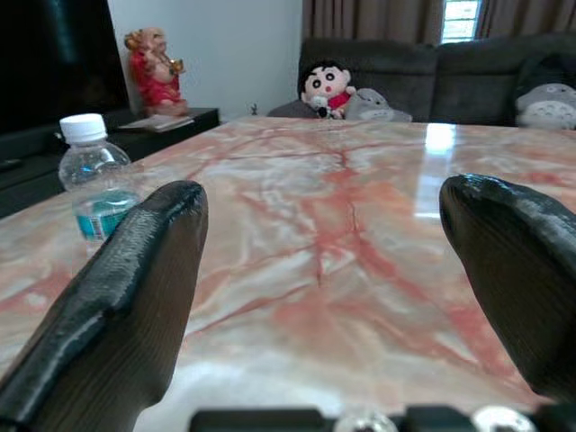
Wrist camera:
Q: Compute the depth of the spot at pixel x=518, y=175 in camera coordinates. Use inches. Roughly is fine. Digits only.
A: 20
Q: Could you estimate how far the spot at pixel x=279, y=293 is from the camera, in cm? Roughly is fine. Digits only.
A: 29
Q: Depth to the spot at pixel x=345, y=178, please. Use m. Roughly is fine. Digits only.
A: 0.51
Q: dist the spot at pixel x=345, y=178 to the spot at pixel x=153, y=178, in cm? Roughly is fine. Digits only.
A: 28
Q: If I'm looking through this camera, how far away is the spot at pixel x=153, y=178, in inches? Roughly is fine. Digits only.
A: 21
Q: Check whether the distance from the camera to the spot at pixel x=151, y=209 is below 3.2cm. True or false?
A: False
